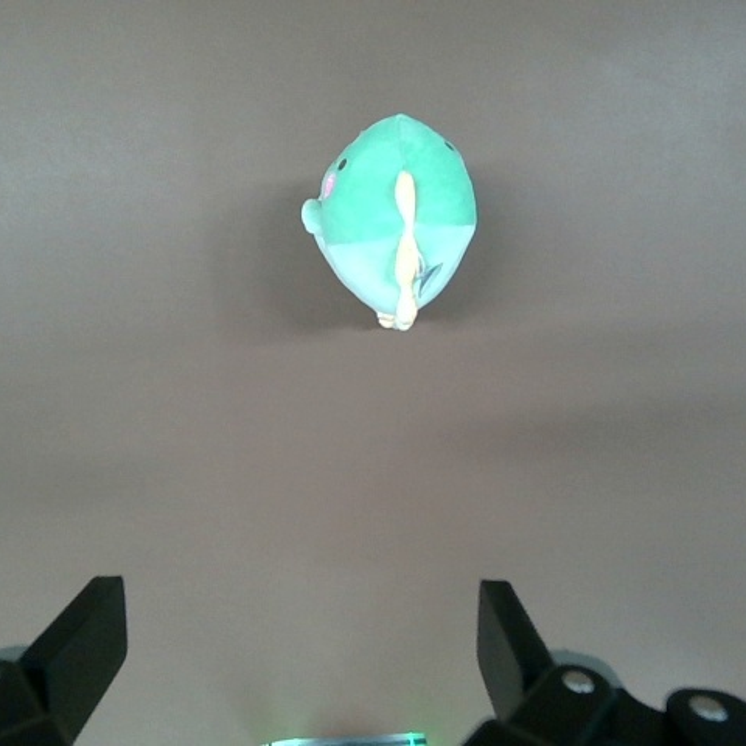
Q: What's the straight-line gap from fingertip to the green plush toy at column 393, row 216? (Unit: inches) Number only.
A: 10.2
